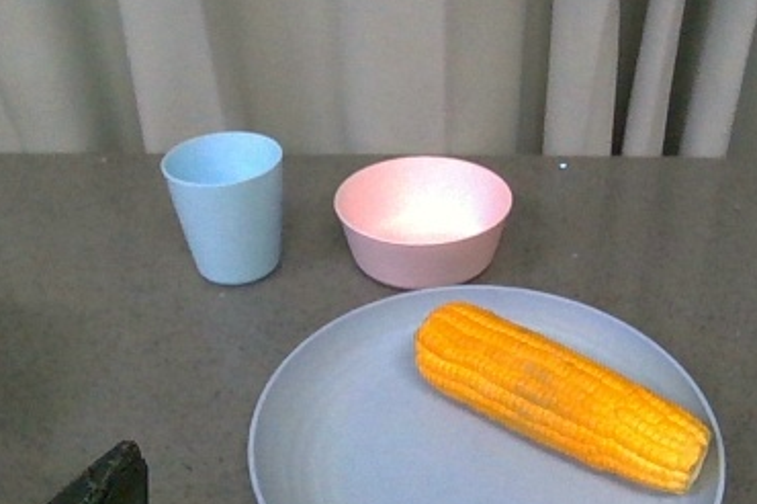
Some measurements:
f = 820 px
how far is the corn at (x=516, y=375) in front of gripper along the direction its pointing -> Around 24.7 centimetres.
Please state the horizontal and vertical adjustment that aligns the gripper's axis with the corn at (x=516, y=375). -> 4.1 centimetres right, then 17.2 centimetres down.
